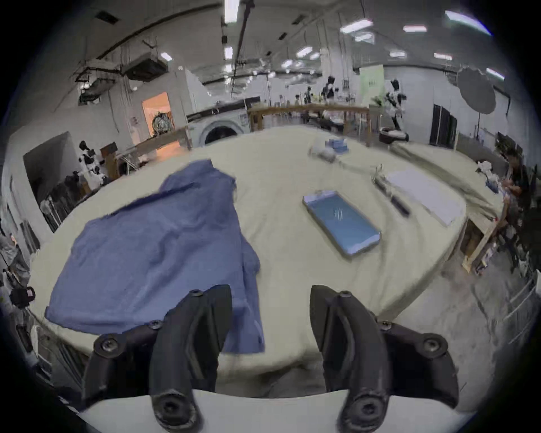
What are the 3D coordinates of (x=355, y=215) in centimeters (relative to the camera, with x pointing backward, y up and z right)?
(-24.4, 0.2, 14.1)

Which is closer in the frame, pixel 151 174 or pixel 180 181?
pixel 180 181

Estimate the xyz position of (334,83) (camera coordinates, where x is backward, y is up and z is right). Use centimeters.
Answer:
(-297.5, 341.5, 164.4)

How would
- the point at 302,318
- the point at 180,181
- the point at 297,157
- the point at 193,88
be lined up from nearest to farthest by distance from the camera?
the point at 302,318 → the point at 180,181 → the point at 297,157 → the point at 193,88

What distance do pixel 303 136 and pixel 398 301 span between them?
0.839 metres

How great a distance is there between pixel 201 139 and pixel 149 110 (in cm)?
595.9

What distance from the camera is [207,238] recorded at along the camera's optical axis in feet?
0.833

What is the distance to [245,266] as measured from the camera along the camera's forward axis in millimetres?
202

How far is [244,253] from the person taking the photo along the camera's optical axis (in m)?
0.220

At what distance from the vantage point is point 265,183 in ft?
1.259

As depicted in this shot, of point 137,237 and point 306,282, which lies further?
point 137,237

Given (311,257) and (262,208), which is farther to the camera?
(262,208)

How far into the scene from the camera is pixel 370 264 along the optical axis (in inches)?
7.25

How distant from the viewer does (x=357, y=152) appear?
0.514m

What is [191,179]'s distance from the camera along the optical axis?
432 mm

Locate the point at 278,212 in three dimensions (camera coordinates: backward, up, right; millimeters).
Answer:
(-292, 7, 15)

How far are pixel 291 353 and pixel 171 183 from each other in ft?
1.645

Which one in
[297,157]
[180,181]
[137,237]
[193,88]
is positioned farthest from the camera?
[193,88]

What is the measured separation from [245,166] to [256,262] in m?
0.372

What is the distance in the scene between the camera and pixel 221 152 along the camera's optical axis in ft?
2.350

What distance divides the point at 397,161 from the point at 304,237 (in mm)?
480

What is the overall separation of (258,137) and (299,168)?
57.6 centimetres

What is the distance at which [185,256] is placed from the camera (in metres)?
0.230
